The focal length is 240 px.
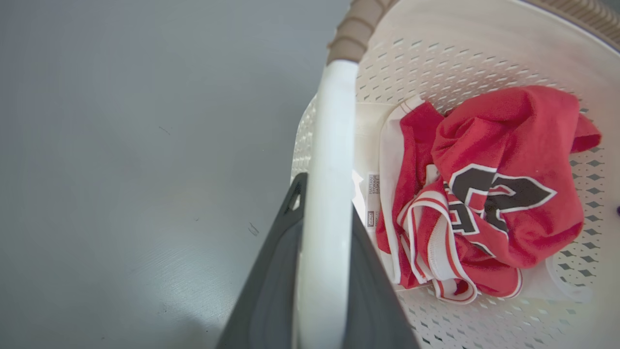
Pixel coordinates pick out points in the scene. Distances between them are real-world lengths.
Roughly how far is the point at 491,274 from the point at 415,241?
0.264 feet

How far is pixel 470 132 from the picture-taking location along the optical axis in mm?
163

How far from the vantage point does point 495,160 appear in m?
0.155

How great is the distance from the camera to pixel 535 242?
6.45 inches

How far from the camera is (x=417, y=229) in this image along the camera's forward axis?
0.180 meters

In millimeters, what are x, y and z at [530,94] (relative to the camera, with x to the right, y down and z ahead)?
(138, -45, 142)

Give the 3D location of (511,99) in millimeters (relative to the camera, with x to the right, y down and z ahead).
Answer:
(135, -45, 152)

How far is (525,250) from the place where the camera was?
0.536 ft

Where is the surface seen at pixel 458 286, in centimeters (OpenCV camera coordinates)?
(13.7, 11.0, 21.1)

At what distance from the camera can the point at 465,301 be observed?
19.9 centimetres

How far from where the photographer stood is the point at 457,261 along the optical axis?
0.542 feet

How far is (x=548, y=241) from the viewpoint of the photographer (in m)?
0.162

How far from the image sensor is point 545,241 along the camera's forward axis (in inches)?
6.39

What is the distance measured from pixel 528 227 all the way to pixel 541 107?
0.084m
